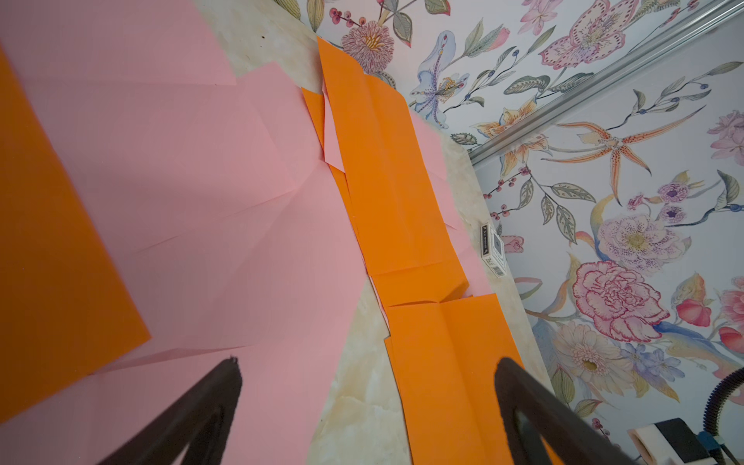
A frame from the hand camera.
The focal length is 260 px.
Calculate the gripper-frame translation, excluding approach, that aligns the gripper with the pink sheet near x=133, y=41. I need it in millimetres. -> The offset is 168 mm left and 115 mm up.
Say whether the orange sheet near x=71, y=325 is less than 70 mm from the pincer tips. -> No.
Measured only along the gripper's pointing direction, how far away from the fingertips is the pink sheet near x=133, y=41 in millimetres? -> Approximately 159 mm.
